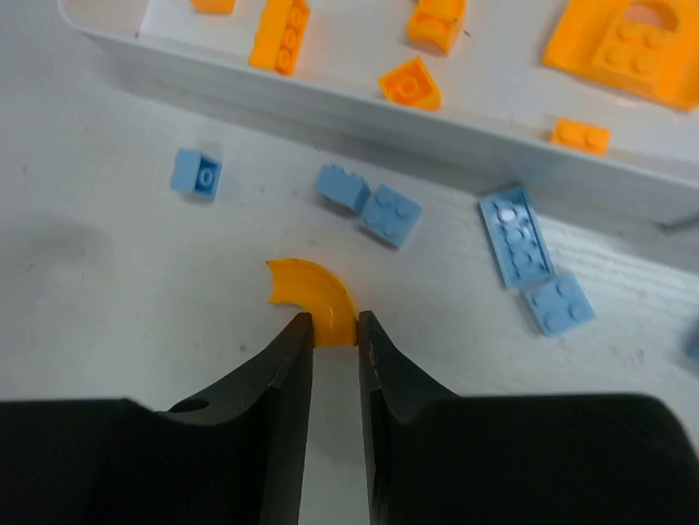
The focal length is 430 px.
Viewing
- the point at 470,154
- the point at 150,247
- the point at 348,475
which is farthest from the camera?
the point at 150,247

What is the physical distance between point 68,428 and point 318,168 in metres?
0.140

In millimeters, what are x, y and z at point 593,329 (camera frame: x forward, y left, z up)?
(139, -79, -21)

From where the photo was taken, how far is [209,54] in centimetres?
17.5

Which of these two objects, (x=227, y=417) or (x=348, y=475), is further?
(x=348, y=475)

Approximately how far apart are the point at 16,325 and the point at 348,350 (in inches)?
6.09

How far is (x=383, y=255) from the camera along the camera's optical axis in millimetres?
156

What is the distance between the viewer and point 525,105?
0.145 m

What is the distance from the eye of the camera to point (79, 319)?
18.5 cm

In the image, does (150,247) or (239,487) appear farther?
(150,247)

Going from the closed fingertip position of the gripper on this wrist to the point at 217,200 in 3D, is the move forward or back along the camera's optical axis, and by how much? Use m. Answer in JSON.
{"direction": "forward", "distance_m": 0.023}

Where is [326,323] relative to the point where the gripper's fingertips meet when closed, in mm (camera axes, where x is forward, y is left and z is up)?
(2, 4, -1)

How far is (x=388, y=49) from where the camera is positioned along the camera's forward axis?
0.515 ft

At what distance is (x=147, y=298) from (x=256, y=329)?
0.165ft

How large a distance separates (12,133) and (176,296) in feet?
0.383

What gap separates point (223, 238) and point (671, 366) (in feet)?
0.529

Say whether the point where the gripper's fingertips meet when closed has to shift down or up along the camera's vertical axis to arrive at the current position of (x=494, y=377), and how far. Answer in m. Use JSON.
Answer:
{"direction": "down", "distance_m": 0.019}

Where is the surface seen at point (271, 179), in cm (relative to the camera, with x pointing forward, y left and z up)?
(16.8, 3.1, 3.3)

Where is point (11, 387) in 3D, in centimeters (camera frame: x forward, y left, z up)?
(19.2, 15.3, -5.5)

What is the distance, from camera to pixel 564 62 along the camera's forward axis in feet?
0.451

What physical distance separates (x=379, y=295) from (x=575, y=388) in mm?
71

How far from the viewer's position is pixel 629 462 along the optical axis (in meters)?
0.031

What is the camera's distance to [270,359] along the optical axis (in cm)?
10.1

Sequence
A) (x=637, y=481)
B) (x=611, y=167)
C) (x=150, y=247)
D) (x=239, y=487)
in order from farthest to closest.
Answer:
(x=150, y=247) → (x=611, y=167) → (x=239, y=487) → (x=637, y=481)

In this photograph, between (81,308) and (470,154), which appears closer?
(470,154)

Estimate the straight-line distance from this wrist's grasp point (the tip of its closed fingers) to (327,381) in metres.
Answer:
0.025

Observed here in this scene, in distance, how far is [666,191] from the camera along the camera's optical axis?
108mm
